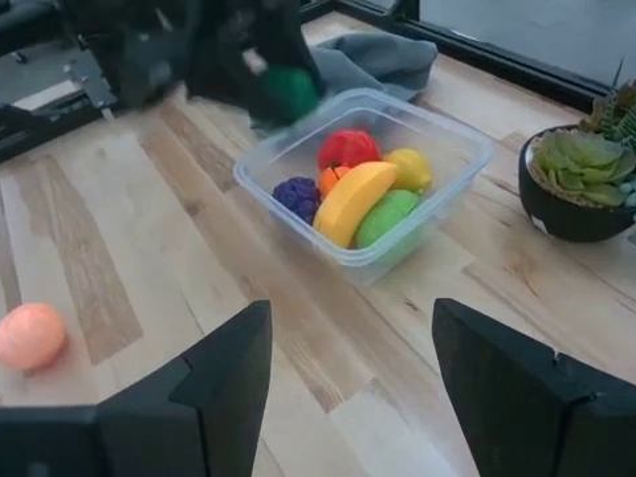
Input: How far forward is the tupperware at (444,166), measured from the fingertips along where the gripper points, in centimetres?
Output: around 29.5cm
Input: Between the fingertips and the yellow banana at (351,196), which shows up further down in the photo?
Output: the fingertips
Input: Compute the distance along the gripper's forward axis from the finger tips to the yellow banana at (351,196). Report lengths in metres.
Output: around 0.231m
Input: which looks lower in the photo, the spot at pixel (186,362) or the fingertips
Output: the spot at pixel (186,362)
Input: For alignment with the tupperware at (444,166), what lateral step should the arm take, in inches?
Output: 4.3in right
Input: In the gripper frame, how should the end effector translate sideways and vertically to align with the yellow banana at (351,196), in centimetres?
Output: 1.9cm right, 3.0cm down
